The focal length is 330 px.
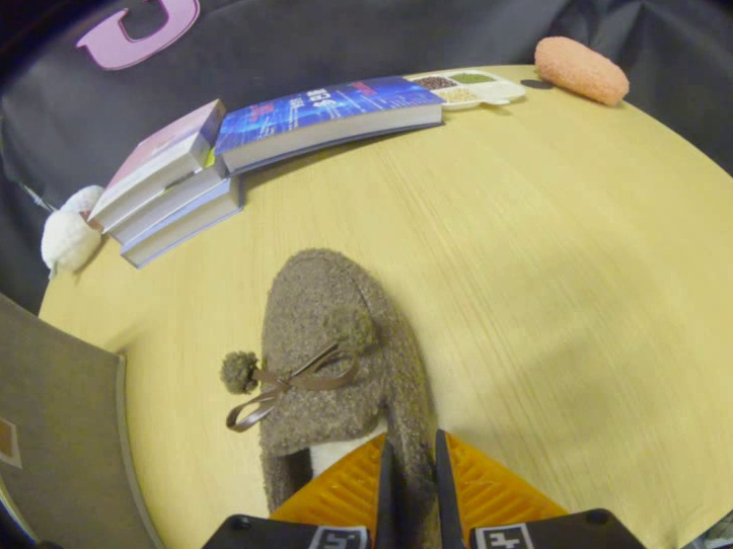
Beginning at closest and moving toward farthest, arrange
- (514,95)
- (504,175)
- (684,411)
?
(684,411), (504,175), (514,95)

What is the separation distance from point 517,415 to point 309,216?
26.8cm

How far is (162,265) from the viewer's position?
35.0 centimetres

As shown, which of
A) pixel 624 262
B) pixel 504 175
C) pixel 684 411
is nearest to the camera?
pixel 684 411

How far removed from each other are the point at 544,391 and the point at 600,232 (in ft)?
0.546

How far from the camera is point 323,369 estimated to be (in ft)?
0.501

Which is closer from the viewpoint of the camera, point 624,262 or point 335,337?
point 335,337

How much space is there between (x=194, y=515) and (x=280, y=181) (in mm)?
398

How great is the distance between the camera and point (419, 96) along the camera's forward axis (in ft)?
1.216

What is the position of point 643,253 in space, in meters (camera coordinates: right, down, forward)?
(0.226, -0.030, 0.207)

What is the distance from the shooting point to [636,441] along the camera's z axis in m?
0.131

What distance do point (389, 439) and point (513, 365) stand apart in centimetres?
10.4

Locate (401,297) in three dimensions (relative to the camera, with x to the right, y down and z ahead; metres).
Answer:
(0.025, 0.019, 0.239)

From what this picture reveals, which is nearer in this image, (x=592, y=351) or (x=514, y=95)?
(x=592, y=351)

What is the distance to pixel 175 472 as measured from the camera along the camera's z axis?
19.9 centimetres

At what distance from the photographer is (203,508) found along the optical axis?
0.175m

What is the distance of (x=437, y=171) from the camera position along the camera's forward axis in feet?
1.048

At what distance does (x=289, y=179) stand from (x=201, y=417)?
0.980 feet

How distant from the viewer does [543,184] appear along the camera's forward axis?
0.279 meters

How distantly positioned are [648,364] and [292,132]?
416 mm

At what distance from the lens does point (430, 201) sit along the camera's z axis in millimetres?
295

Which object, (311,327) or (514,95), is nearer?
(311,327)

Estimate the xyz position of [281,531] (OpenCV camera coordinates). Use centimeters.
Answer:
(-2.6, 7.2, 5.8)
